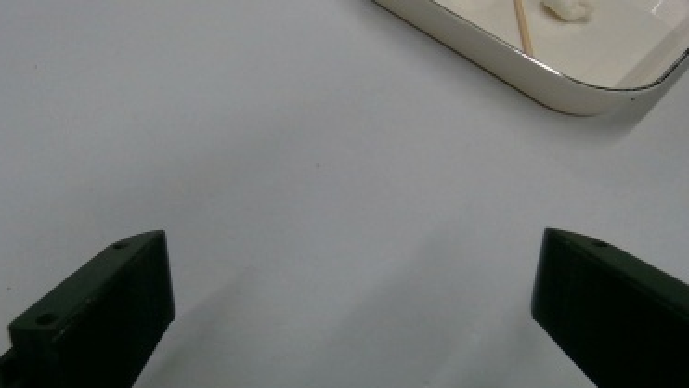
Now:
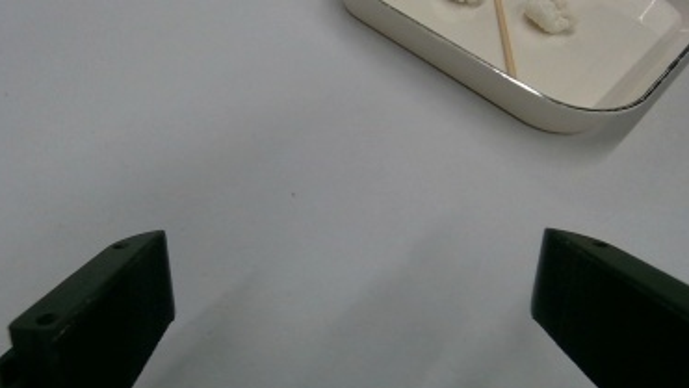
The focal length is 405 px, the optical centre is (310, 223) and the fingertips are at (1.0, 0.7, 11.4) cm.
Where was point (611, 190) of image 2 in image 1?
[629, 169]
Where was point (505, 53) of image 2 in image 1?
[523, 39]
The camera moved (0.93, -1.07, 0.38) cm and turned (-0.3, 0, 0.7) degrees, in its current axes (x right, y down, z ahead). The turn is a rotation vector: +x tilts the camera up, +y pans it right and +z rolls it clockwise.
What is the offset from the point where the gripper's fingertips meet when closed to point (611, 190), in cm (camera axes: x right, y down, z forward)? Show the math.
In image 1: (629, 169)
Lens distortion: small
Without the rotation = (629, 169) rotated by (0.3, 0, -0.7) degrees = (629, 163)
Shift in y = 163 - 190 = -27 px
Pixels from centre = 163 - 223 = -60 px
Depth = (focal length * move down - pixels from centre * move ahead) / shift = (405 * (-1.07) - (-60) * 0.38) / (-27) = (-433.35 - (-22.8)) / (-27) = -410.55 / (-27) = 15.2 cm
Right of the camera: about 11.5 cm
Down from the camera: about -1.3 cm
From the fingertips = (right, down, depth) - fingertips = (11.5, -1.3, 15.2) - (1.0, 0.7, 11.4) = (10.5, -2.0, 3.8) cm
Between the fingers? no
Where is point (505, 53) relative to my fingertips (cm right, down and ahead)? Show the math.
In image 1: (523, 39)
Lens distortion: small
Without the rotation = (523, 39) rotated by (0.3, 0, -0.7) degrees = (521, 34)
Shift in y = 34 - 53 = -19 px
Pixels from centre = 34 - 223 = -189 px
Depth = (focal length * move down - pixels from centre * move ahead) / shift = (405 * (-1.07) - (-189) * 0.38) / (-19) = (-433.35 - (-71.82)) / (-19) = -361.53 / (-19) = 19.0 cm
Right of the camera: about 9.3 cm
Down from the camera: about -8.1 cm
From the fingertips = (right, down, depth) - fingertips = (9.3, -8.1, 19.0) - (1.0, 0.7, 11.4) = (8.3, -8.8, 7.6) cm
Between the fingers? no
